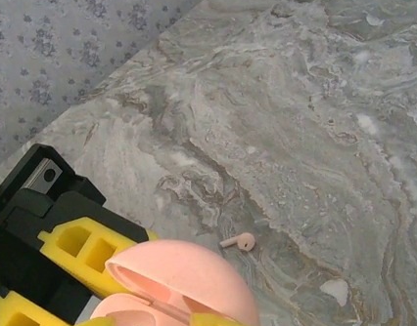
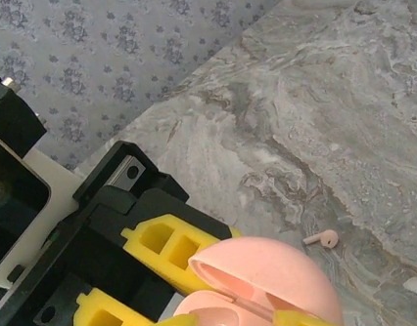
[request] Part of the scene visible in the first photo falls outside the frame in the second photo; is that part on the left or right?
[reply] right
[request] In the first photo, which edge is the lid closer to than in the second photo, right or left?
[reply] left
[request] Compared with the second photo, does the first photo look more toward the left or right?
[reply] right
